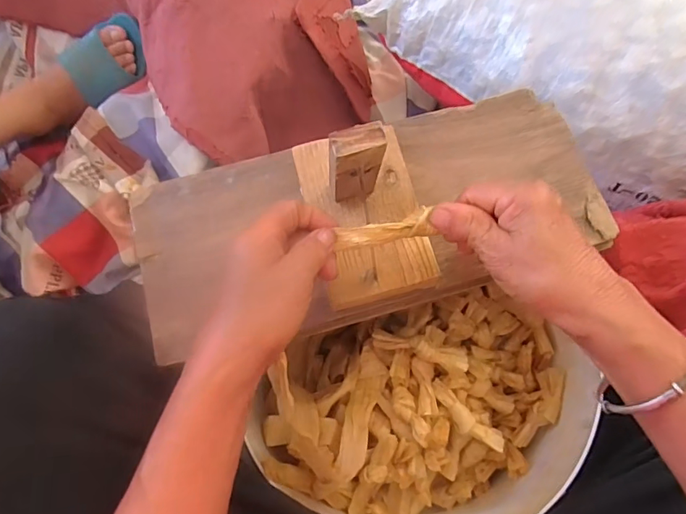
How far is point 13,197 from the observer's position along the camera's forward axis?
28.83 inches

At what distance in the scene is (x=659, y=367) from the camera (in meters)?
0.274

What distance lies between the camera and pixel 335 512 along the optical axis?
42.2 cm

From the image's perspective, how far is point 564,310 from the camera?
0.959ft

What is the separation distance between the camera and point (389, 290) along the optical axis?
379mm

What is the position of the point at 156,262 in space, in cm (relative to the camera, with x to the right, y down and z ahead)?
(-15.6, 0.4, 41.0)

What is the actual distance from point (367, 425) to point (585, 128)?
0.411 meters

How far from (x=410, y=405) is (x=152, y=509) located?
242mm

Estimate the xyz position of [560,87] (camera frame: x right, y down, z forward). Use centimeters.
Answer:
(25.2, -19.6, 56.8)

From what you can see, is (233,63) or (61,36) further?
(61,36)

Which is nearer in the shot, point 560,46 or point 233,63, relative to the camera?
point 560,46

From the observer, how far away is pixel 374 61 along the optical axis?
0.821 m

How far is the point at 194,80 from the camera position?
0.612 metres

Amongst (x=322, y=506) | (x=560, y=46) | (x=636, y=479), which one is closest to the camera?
(x=636, y=479)

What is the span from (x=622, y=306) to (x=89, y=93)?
0.735m

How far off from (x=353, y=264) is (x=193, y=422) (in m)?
0.172

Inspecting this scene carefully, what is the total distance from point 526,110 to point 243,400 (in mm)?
350

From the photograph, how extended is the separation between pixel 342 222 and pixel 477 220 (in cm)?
11.4

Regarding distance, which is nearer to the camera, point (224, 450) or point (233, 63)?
point (224, 450)

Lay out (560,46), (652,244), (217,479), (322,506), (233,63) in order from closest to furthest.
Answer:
1. (217,479)
2. (322,506)
3. (652,244)
4. (560,46)
5. (233,63)

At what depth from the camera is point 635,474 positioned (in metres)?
0.366

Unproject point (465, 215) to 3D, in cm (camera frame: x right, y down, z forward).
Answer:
(8.1, -2.7, 32.6)

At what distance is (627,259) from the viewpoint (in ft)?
1.588
